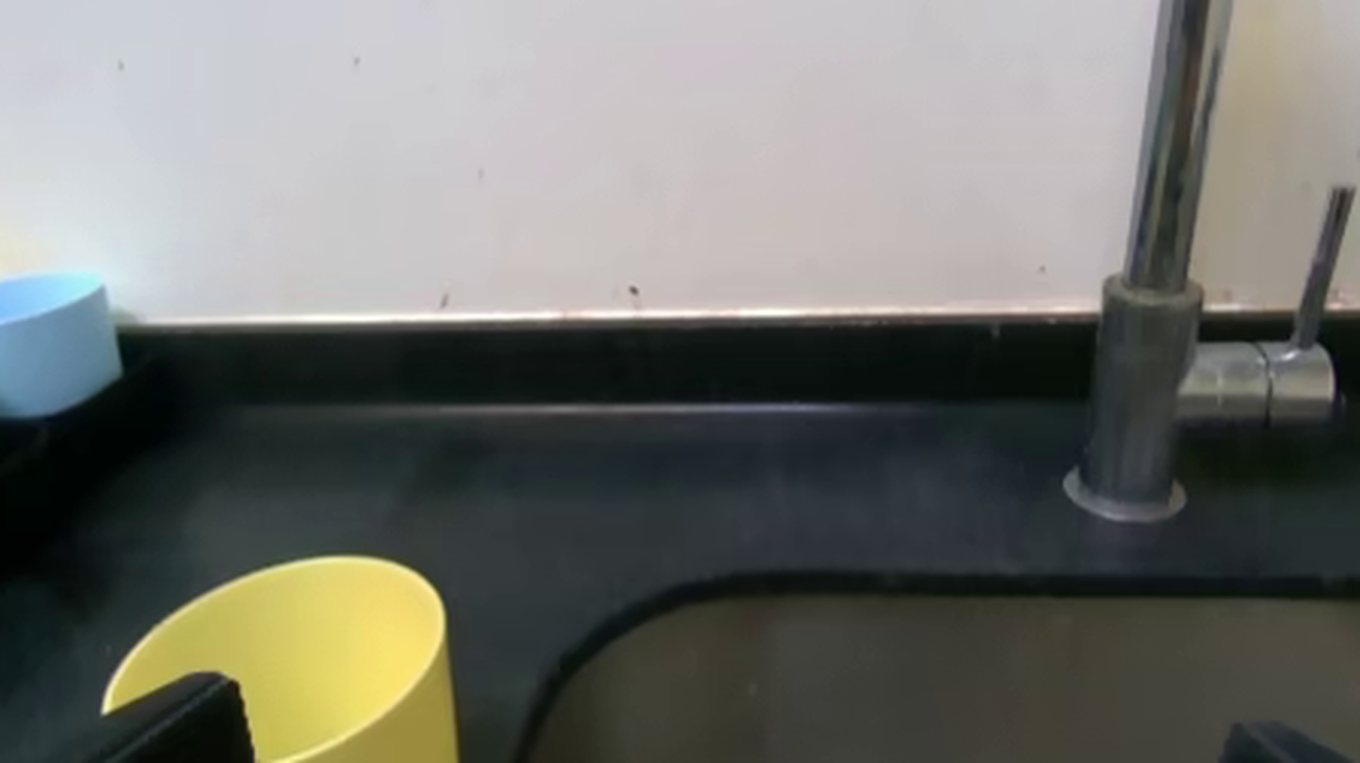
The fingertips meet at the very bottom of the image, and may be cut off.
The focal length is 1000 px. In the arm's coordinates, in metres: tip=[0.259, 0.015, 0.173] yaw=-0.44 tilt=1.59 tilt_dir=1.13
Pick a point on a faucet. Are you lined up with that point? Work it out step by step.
Faucet: pixel (1167, 379)
Spot straight below the gripper: below the picture
Error right in the picture ≈ 0.163 m
Error up in the picture ≈ 0.292 m
Picture right, in the arm's axes = (cos(yaw), sin(yaw)) = (cos(-0.44), sin(-0.44)) = (0.905, -0.426)
Picture up, in the arm's axes = (-sin(yaw), cos(yaw)) = (0.426, 0.905)
Move = error right × picture right + error up × picture up = 0.163 × (0.905, -0.426) + 0.292 × (0.426, 0.905) = (0.272, 0.195) m
Goal = tip + move = (0.259, 0.015) + (0.272, 0.195) = (0.531, 0.210) m
Length of the move = √(0.272² + 0.195²) = 0.335 m
Lined up (within 0.02 m)? 0.335 ≥ 0.02, so no
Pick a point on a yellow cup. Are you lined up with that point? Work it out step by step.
Yellow cup: pixel (319, 631)
Spot straight below the gripper: below the picture
Error right in the picture ≈ -0.124 m
Error up in the picture ≈ 0.141 m
Picture right, in the arm's axes = (cos(yaw), sin(yaw)) = (cos(-0.44), sin(-0.44)) = (0.905, -0.426)
Picture up, in the arm's axes = (-sin(yaw), cos(yaw)) = (0.426, 0.905)
Move = error right × picture right + error up × picture up = -0.124 × (0.905, -0.426) + 0.141 × (0.426, 0.905) = (-0.052, 0.180) m
Goal = tip + move = (0.259, 0.015) + (-0.052, 0.180) = (0.207, 0.195) m
Length of the move = √((-0.052)² + 0.180²) = 0.187 m
Lined up (within 0.02 m)? 0.187 ≥ 0.02, so no
